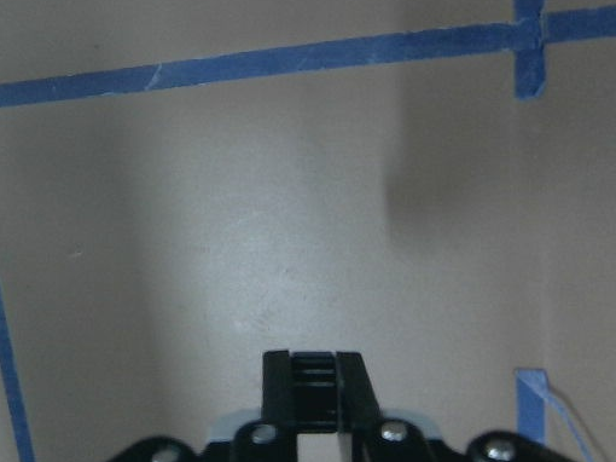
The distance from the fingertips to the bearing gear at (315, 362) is 0.5 in.
